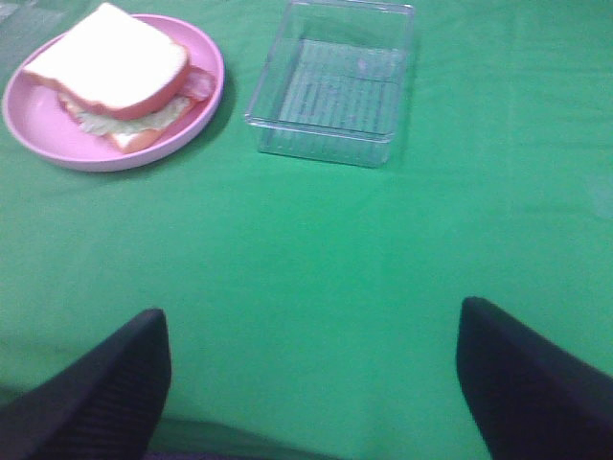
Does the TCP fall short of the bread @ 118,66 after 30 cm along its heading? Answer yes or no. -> Yes.
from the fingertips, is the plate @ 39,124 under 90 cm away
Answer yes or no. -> Yes.
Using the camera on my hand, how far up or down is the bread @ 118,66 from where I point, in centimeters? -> 3.9 cm up.
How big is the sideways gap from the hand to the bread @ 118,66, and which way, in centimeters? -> 16.7 cm left.
